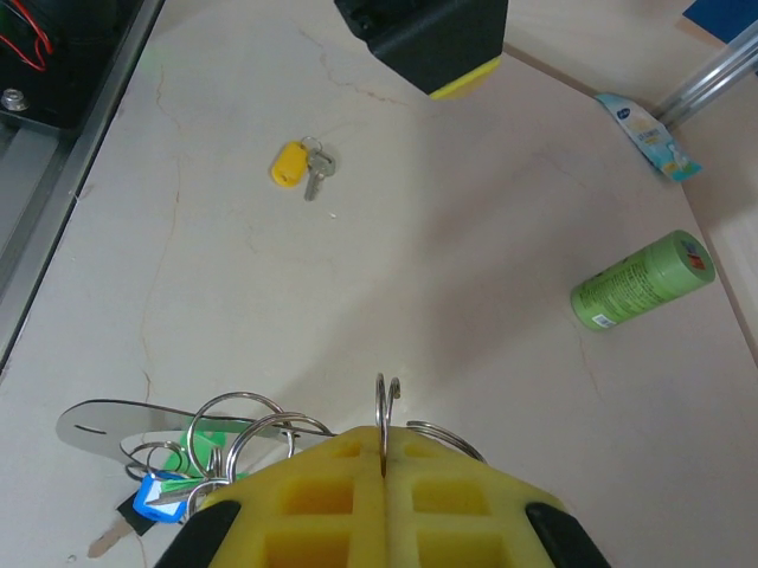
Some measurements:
Query: Suppose the green cylindrical bottle at (x=669, y=269) is pushed on its left side, camera view. Does it slide toward the yellow key at (x=290, y=166)?
Result: no
Query: If this photo were rotated 90 degrees counterclockwise, would the green cylindrical bottle at (x=669, y=269) end up above or below the yellow key at (x=290, y=166)?
Result: above
